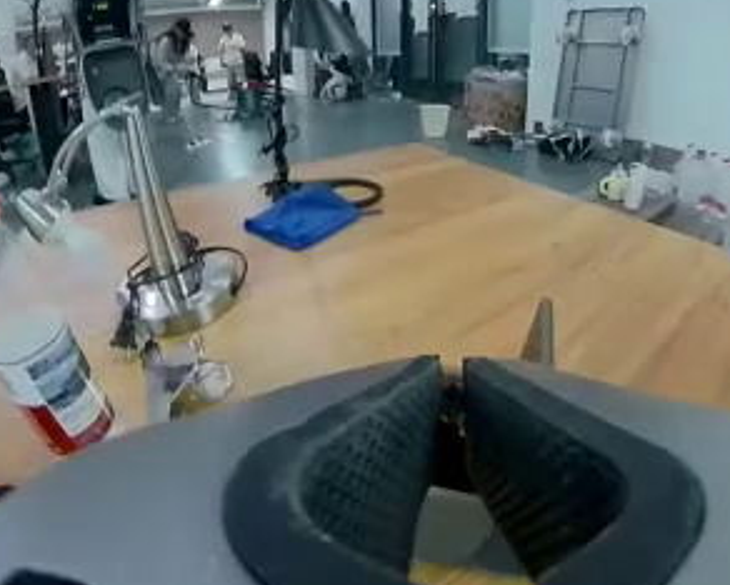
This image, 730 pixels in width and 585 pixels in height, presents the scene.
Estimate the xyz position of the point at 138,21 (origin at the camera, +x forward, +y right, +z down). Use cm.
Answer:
(149.1, -121.8, -124.1)

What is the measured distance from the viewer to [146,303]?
431 millimetres

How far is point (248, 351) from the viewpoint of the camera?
0.405m

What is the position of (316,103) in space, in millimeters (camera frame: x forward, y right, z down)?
(4874, -769, -2578)

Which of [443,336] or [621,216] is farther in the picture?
[621,216]

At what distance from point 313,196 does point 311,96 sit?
567.7 centimetres

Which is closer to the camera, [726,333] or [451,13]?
[726,333]

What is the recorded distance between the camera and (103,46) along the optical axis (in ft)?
4.731

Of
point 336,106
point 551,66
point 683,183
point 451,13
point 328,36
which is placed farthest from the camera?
point 336,106

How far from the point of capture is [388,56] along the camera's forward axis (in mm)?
4846

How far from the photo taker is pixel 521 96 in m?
2.815

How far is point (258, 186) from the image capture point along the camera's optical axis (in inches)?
31.72

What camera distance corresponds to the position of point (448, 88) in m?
4.017

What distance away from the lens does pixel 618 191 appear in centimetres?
182.1

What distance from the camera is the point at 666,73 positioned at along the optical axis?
5.411 ft

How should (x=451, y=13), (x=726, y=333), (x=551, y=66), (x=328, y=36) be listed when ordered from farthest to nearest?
(x=451, y=13) → (x=551, y=66) → (x=328, y=36) → (x=726, y=333)

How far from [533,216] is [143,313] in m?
0.586

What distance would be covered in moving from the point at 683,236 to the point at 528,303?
348 millimetres

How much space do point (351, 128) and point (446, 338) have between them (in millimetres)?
3493

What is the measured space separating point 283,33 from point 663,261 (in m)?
0.732

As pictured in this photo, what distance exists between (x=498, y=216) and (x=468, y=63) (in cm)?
391.8

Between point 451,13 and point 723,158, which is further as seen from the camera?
point 451,13

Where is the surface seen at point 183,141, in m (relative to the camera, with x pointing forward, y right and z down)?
(3.389, -1.805, -1.350)
